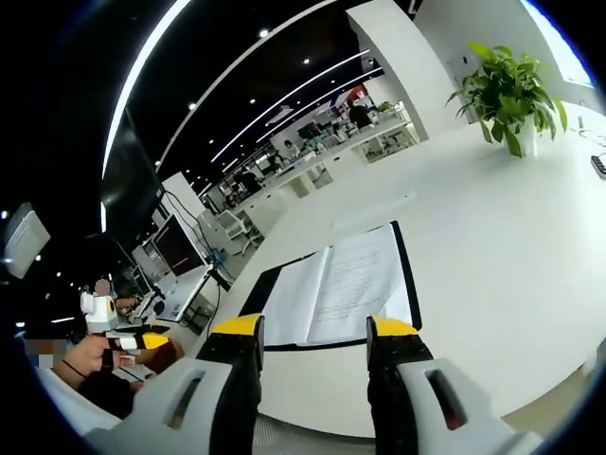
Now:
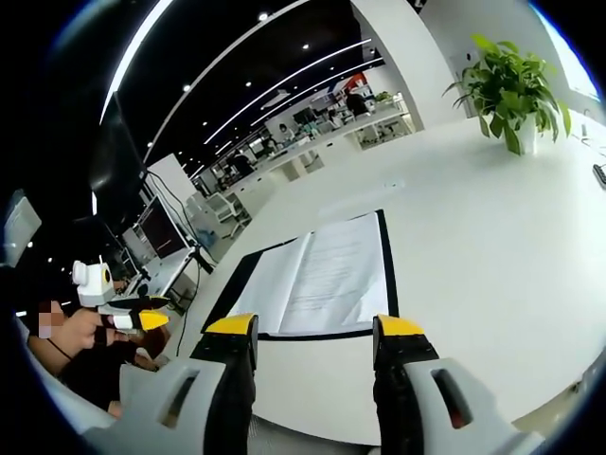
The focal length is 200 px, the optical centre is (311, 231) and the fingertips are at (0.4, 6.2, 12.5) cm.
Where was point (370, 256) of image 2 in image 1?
[389, 265]
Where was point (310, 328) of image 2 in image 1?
[338, 336]
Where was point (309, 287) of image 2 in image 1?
[333, 298]
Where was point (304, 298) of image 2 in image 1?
[329, 308]
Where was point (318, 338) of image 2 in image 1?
[346, 345]
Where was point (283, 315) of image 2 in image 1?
[310, 325]
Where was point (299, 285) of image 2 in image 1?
[323, 297]
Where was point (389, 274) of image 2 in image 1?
[409, 281]
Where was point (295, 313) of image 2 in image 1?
[322, 323]
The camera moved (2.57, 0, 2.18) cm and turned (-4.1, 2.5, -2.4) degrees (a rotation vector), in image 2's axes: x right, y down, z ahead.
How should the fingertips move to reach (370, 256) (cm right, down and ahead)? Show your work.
Same point in image 1: (389, 265)
Lens distortion: small
Corrected for the turn = (389, 265) rotated by (4.1, -2.5, 2.4) degrees = (377, 253)
Parallax in x = 377 - 370 = 7 px, too small to triangulate
Estimated depth ≈ 35.6 cm
Right of the camera ≈ 11.0 cm
Down from the camera ≈ 4.6 cm
Offset = (right, down, depth) - fingertips = (11.0, 4.6, 35.6) - (0.4, 6.2, 12.5) = (10.6, -1.6, 23.1) cm
Between the fingers? no
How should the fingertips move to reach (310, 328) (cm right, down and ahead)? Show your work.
Same point in image 1: (338, 336)
Lens distortion: too large to triangulate
Estimated depth ≈ 28.9 cm
Right of the camera ≈ -0.2 cm
Down from the camera ≈ 15.3 cm
Offset = (right, down, depth) - fingertips = (-0.2, 15.3, 28.9) - (0.4, 6.2, 12.5) = (-0.6, 9.1, 16.4) cm
Between the fingers? no
